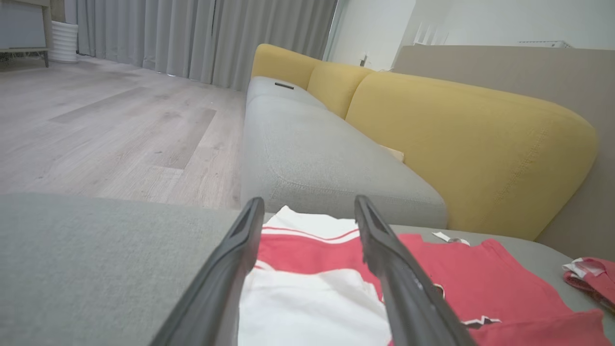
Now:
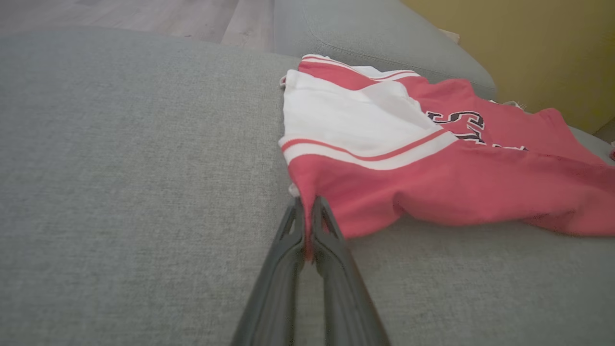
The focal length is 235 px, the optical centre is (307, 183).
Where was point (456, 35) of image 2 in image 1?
[401, 153]
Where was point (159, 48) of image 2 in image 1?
[96, 240]
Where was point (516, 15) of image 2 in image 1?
[446, 140]
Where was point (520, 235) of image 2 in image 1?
out of view
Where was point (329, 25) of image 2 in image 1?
[288, 162]
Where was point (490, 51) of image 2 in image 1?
[431, 168]
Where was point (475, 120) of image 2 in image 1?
hidden
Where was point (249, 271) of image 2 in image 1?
out of view
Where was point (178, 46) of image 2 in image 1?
[120, 231]
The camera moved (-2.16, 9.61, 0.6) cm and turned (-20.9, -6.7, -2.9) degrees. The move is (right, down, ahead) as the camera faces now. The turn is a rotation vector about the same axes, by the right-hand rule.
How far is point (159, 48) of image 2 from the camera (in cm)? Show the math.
Same point in image 1: (96, 240)
Lens distortion: too large to triangulate
Depth ≈ 22.8 cm
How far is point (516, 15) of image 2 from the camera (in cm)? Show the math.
Same point in image 1: (446, 140)
Lens distortion: too large to triangulate
Depth ≈ 61.5 cm
